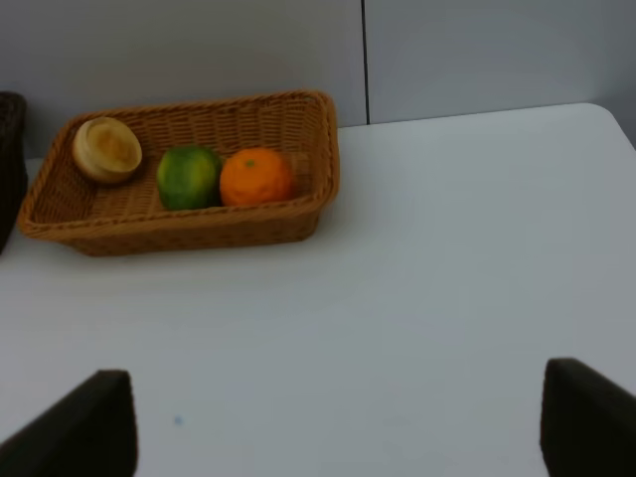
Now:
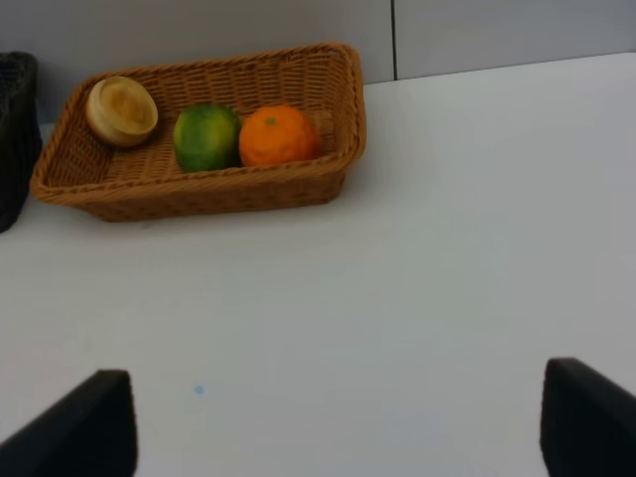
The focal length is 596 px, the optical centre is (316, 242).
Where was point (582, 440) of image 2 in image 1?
on the gripper
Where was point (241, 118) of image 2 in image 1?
[222, 159]
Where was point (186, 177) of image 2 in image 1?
[169, 215]
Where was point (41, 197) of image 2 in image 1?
[28, 232]
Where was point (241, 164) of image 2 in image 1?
[222, 203]
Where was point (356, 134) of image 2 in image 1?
[330, 177]
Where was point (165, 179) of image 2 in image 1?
[149, 217]
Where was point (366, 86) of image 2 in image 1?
[341, 130]
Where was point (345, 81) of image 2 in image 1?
[321, 126]
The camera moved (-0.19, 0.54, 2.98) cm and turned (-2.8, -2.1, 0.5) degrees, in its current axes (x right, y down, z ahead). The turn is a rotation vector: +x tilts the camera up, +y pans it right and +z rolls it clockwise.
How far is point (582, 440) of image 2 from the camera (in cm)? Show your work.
Match in image 1: it moves with the camera, so can't triangulate
Depth ≈ 11.0 cm
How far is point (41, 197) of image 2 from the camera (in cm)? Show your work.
Match in image 1: (28, 232)
Lens distortion: small
Corrected for the turn = (28, 232) rotated by (2.8, 2.1, -0.5) degrees = (54, 206)
Disparity in x = 54 - 41 = 13 px
Pixels from centre = 54 - 316 = -262 px
Depth = (focal length × move right - pixels from centre × move ahead) / disparity = (596 × (-0.19) - (-262) × 2.98) / 13 = (-113.24 - (-780.76)) / 13 = 667.52 / 13 = 51.3 cm
